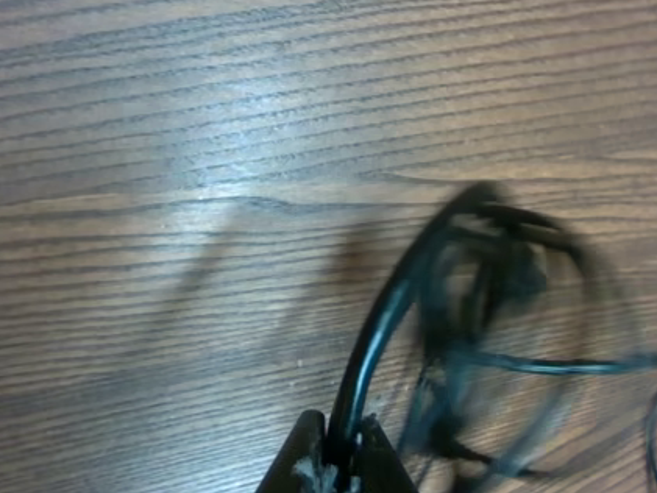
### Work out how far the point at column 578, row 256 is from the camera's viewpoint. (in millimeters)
The depth is 290 mm.

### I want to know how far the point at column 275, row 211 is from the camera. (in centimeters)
It's about 22.8 cm away.

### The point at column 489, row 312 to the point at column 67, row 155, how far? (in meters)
Roughly 0.212 m in a straight line.

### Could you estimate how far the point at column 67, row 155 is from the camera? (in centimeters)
Around 20.0 cm.

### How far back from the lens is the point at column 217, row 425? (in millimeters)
Depth: 227 mm.

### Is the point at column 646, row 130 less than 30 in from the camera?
yes

